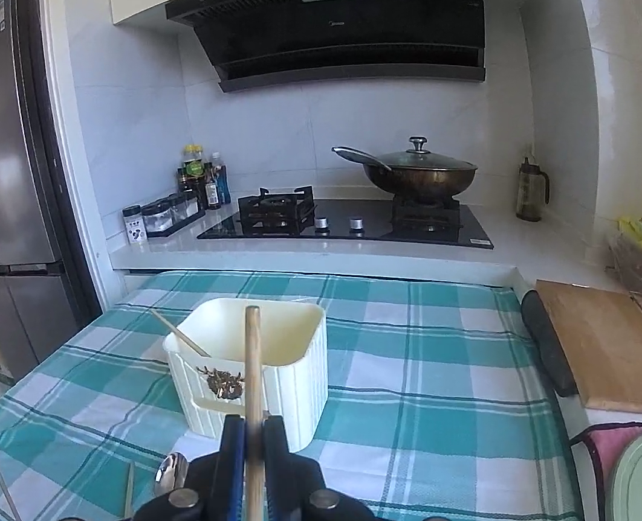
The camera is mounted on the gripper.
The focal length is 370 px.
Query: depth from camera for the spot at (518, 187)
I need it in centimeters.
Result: 116.6 centimeters
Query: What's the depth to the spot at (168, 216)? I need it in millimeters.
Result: 1068 millimeters
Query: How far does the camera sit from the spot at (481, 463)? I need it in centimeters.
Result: 33.9 centimeters
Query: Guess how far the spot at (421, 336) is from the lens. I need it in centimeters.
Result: 58.7 centimeters
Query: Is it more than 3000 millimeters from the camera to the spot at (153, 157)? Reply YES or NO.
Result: NO
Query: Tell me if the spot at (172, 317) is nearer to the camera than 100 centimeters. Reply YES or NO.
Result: YES
